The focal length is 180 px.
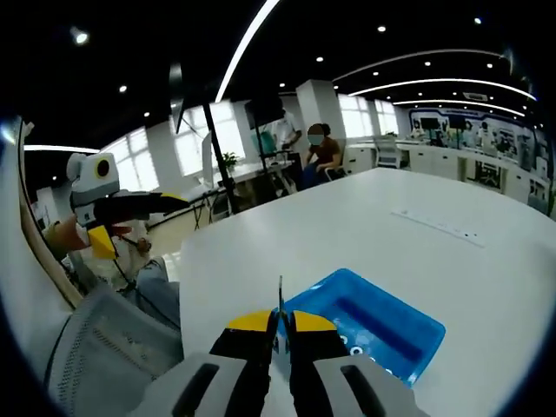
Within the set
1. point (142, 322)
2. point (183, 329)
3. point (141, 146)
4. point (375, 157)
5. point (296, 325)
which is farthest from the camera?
point (141, 146)

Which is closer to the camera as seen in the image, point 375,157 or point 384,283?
point 384,283

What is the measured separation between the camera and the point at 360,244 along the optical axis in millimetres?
360

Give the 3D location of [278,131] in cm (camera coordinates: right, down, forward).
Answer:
(-3.1, -122.5, 228.6)

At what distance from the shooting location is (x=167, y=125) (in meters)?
3.122

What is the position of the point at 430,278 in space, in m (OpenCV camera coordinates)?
(0.247, 0.093, 0.217)

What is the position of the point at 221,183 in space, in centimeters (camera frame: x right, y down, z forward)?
(-28.7, -18.6, 85.5)

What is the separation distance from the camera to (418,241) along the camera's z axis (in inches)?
12.23

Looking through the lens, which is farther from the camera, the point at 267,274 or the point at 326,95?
the point at 326,95

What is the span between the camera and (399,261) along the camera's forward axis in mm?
281

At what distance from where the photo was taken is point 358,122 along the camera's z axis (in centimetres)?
447.3

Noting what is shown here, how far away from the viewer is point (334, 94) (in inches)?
121.61

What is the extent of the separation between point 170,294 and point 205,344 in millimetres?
498

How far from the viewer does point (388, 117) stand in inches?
191.77

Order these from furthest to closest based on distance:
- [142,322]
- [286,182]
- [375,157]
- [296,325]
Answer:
[375,157]
[286,182]
[142,322]
[296,325]

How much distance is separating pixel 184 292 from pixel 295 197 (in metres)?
0.559

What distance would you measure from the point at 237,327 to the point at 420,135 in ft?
18.052

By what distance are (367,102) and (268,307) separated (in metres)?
6.321

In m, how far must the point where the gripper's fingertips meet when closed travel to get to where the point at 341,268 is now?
0.133

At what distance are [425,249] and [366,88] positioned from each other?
537.6 centimetres

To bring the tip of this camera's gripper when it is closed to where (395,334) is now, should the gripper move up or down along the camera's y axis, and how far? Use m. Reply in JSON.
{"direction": "down", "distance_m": 0.073}

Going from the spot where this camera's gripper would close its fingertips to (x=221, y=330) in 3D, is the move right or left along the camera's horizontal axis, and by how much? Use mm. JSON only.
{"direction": "left", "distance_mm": 92}

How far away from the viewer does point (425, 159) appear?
5.618ft

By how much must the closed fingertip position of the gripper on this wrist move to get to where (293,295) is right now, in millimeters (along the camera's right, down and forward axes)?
(16, 57, 152)

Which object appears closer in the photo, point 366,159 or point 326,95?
point 366,159

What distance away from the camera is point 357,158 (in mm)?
2929

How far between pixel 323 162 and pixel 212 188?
1.626 meters
